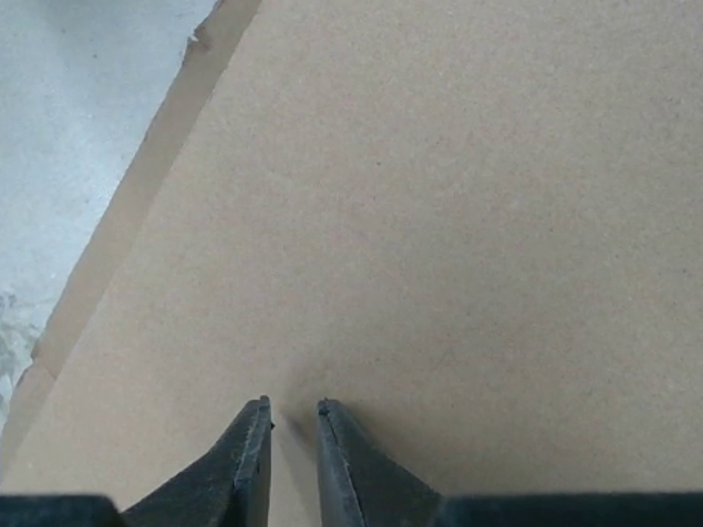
true distance pixel 402,432 to pixel 374,461 (m):
0.04
deeper of pixel 112,75 and pixel 402,432:
pixel 112,75
pixel 374,461/pixel 555,176 farther from lens:
pixel 555,176
depth of pixel 627,51 (m):
0.12
pixel 112,75 → pixel 501,3 length (m):
0.17
lens-to-pixel 501,3 distance (m):
0.12
pixel 437,451 range from camera (m):
0.14
